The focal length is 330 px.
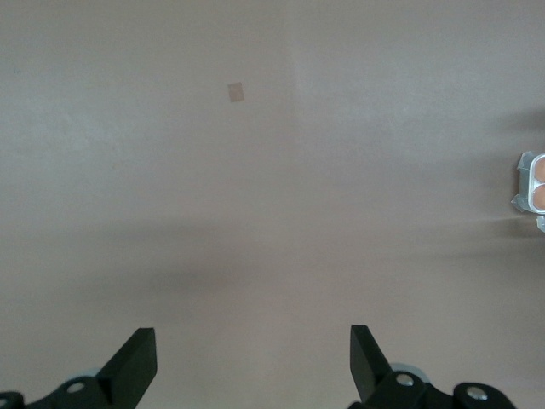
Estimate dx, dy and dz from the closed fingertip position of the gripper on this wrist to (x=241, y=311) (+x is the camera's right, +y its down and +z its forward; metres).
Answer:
(-0.051, 0.126, 0.438)

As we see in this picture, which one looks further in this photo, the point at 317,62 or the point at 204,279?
the point at 204,279

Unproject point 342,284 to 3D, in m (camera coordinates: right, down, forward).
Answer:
(0.121, 0.136, 0.592)

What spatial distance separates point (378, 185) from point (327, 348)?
31.2 centimetres

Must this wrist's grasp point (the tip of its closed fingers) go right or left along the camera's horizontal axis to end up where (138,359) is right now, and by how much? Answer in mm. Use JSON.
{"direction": "left", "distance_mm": 44}

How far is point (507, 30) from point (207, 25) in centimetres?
48.5

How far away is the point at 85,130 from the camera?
0.562 meters

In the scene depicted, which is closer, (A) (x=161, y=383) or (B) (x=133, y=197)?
(B) (x=133, y=197)

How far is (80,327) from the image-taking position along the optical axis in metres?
0.612

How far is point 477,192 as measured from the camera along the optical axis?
565 millimetres

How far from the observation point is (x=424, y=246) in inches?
22.83

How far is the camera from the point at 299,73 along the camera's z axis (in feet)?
1.783

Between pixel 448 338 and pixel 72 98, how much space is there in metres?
0.789

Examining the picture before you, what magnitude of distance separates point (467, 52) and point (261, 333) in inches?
23.53

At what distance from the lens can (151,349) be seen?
148mm

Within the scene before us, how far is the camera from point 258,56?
541 mm

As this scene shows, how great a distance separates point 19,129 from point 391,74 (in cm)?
63.9

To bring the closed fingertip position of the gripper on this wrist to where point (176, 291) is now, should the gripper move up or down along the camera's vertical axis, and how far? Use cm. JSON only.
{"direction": "down", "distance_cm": 9.0}

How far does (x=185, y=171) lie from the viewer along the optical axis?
0.569 m

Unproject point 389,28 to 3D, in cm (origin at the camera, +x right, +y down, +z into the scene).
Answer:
(18.6, -29.1, 53.1)

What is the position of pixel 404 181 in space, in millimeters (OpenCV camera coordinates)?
(221, -47, 565)

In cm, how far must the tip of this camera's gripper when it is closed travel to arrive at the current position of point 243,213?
41.9

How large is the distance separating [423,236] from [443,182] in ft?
0.322

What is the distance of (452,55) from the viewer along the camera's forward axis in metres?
0.535
